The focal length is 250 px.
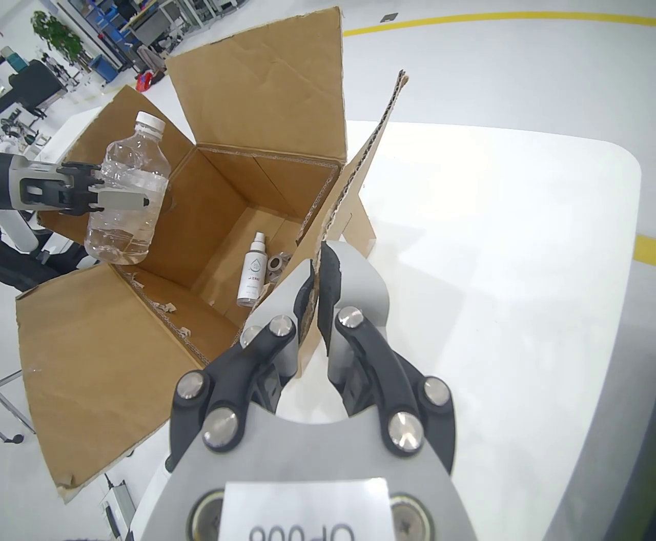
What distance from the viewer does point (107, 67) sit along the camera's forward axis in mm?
4673

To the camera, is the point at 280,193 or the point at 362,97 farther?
the point at 362,97

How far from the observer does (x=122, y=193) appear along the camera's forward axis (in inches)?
10.41

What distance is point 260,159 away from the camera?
1.072 ft

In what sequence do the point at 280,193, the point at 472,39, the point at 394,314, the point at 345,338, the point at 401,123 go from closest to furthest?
the point at 345,338, the point at 394,314, the point at 280,193, the point at 401,123, the point at 472,39

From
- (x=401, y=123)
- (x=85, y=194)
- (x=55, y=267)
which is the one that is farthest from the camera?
(x=55, y=267)

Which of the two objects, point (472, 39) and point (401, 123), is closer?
point (401, 123)

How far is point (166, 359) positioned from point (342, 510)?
0.24 m

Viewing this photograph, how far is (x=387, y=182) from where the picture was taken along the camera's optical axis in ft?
1.36

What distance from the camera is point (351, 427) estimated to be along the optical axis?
61 mm

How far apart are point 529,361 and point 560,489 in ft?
0.39

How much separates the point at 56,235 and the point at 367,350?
253.4 cm

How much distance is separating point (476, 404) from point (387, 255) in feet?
0.69

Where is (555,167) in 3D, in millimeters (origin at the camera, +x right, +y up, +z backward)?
(330, 134, -311)

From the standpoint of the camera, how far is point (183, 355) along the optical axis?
235mm

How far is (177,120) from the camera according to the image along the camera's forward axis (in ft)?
8.06

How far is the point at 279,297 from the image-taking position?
103 mm

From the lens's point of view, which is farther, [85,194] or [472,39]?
[472,39]

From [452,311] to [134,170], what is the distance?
16.42 inches

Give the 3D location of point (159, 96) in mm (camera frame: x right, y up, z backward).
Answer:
(-2109, 2246, -3152)

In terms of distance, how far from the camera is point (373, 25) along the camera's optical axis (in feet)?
5.94

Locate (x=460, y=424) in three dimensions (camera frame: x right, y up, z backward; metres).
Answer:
(0.154, -0.173, -0.253)

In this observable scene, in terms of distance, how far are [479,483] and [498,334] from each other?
15.2 centimetres
